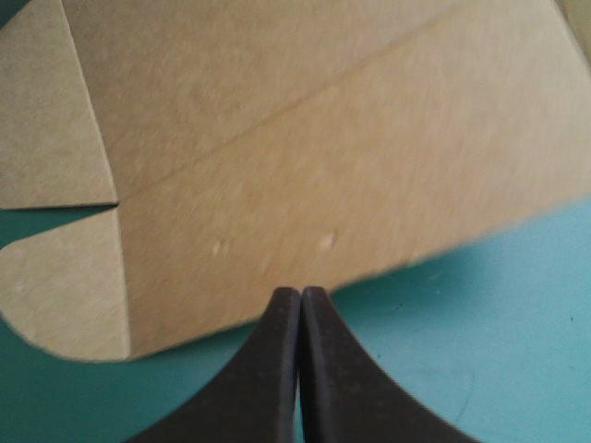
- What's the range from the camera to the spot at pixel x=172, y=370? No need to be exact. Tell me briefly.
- Looks like 0.28 m.
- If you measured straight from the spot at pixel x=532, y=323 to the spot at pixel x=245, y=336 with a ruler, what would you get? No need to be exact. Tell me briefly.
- About 0.17 m, straight-line.
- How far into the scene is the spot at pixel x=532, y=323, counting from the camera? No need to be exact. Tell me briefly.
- Roughly 0.28 m.
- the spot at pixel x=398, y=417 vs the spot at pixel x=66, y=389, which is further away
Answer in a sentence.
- The spot at pixel x=66, y=389, it's more distant.
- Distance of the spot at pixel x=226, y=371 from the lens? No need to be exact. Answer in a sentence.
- It's 0.08 m away.
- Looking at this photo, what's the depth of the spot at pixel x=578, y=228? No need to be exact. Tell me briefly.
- Close to 0.30 m.
